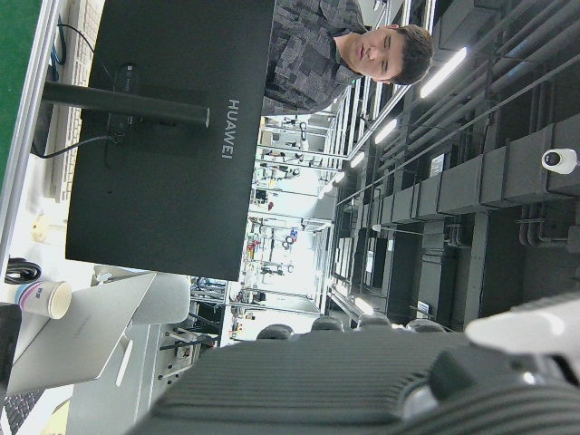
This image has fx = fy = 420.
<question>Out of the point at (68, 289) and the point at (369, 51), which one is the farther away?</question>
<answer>The point at (369, 51)</answer>
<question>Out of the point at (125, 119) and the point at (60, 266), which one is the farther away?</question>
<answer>The point at (60, 266)</answer>
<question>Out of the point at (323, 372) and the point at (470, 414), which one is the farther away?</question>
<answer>The point at (323, 372)</answer>
